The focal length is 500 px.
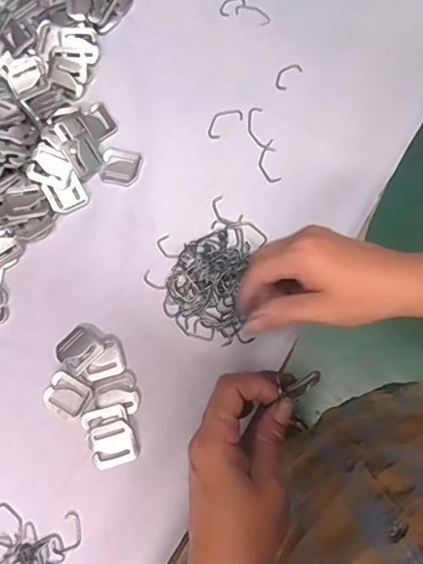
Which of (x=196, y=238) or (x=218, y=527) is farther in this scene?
(x=196, y=238)

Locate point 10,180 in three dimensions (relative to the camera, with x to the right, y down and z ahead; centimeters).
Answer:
(-19.5, -9.9, 47.9)

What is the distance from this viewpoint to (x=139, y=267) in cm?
46.6

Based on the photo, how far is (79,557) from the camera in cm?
41.2

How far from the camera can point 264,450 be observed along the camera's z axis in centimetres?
30.4

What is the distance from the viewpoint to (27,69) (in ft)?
1.652

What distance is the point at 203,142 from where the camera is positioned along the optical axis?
49.5 centimetres

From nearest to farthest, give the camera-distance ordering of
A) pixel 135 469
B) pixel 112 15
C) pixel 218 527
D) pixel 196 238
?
pixel 218 527 → pixel 135 469 → pixel 196 238 → pixel 112 15

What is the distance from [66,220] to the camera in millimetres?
477

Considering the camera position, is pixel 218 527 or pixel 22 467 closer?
pixel 218 527

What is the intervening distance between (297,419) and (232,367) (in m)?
0.778

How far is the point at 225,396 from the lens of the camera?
305 mm

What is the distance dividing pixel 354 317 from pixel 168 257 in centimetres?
19.8

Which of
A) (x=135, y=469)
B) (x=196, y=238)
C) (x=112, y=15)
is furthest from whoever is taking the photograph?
(x=112, y=15)

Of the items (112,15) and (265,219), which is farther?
(112,15)

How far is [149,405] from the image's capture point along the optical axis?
43.9 cm

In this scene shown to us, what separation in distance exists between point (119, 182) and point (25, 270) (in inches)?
4.86

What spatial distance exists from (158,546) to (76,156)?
1.158 ft

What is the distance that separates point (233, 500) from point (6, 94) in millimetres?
444

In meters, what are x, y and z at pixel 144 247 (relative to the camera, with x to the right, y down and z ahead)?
(-0.064, -0.032, 0.470)

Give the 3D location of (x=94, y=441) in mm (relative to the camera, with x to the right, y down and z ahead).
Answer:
(-99, 136, 425)

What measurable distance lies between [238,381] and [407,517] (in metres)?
0.116

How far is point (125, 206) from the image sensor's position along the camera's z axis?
1.579ft
